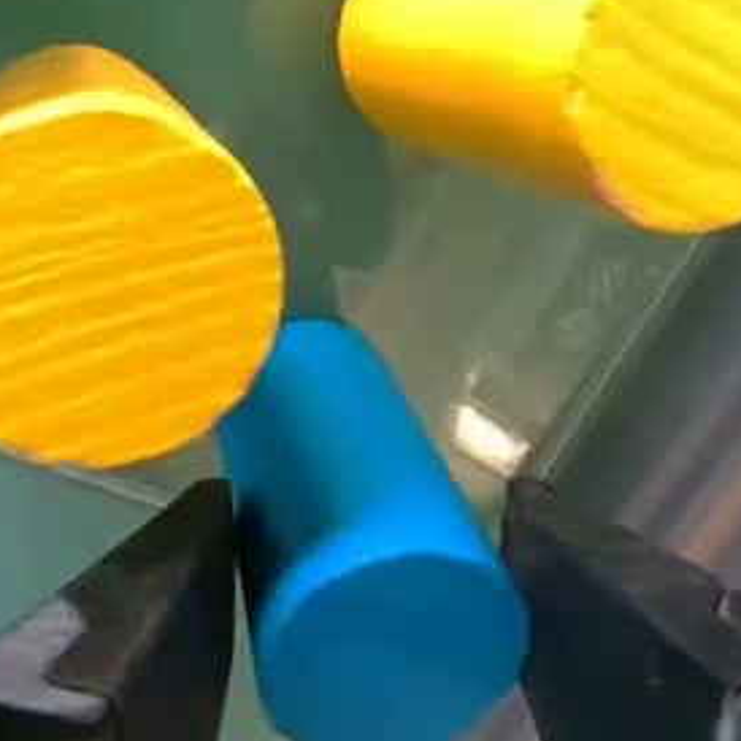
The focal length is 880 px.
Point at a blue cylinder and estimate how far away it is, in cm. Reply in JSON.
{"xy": [363, 550], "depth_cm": 8.5}
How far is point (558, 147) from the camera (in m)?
0.08
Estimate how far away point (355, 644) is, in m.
0.09
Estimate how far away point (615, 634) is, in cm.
7.4
